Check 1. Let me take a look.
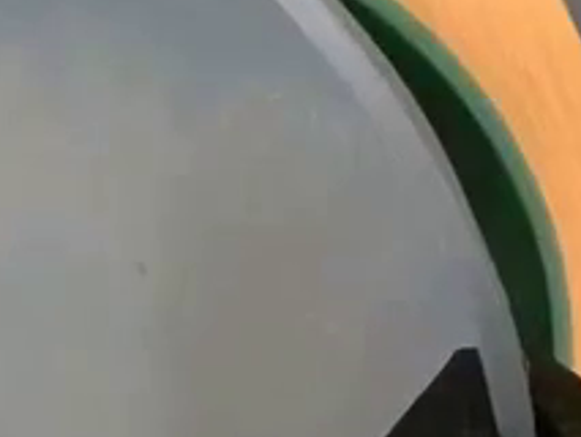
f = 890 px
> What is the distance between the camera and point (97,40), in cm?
~12.2 centimeters
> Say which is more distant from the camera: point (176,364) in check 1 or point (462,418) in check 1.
point (176,364) in check 1
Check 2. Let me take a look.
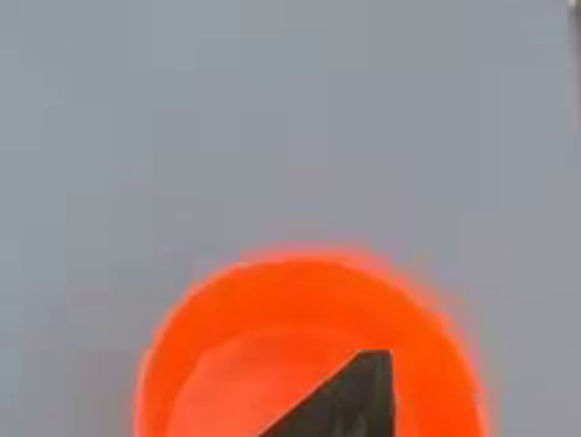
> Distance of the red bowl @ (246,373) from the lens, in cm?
~32.9 centimeters
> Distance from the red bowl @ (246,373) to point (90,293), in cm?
~6.3 centimeters
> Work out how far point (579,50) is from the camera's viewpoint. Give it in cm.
~48.8 centimeters
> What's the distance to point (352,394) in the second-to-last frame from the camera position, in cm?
~11.9 centimeters
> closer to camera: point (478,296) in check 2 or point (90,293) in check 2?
point (90,293) in check 2
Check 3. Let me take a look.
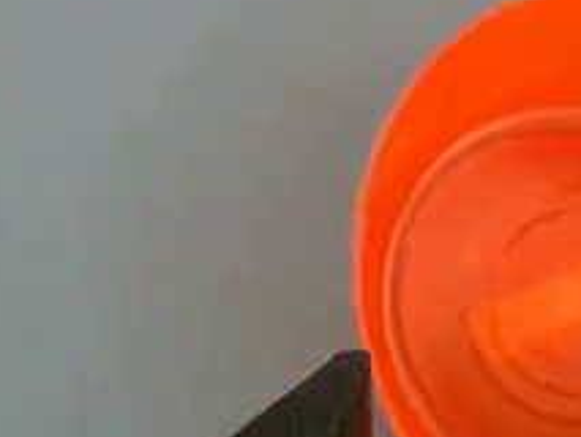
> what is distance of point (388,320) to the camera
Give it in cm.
~17.7 centimeters
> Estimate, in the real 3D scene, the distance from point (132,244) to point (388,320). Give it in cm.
~5.2 centimeters
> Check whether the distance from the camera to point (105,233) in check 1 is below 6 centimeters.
no
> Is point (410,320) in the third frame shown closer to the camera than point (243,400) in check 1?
no
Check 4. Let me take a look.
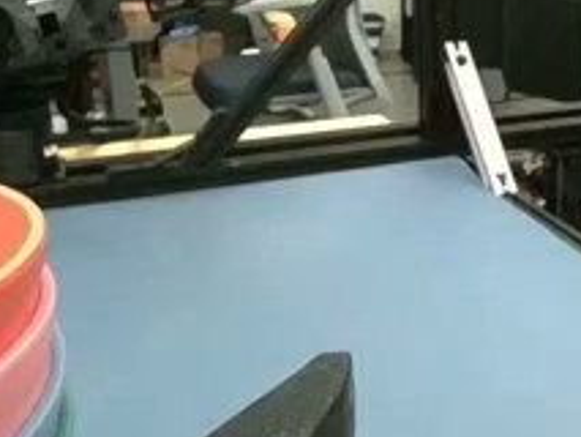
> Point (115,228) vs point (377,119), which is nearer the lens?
point (115,228)
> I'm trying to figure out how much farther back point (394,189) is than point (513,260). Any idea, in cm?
~15.9 centimeters
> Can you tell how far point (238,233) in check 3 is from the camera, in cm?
~18.0 centimeters
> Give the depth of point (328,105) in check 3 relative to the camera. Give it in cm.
~18.9 centimeters
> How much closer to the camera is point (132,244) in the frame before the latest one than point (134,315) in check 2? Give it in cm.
15.6 centimeters
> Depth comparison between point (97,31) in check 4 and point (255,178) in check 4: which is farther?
point (255,178) in check 4
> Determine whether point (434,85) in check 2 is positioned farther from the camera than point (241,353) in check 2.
yes
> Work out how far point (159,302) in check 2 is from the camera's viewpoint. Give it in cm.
~33.9 centimeters
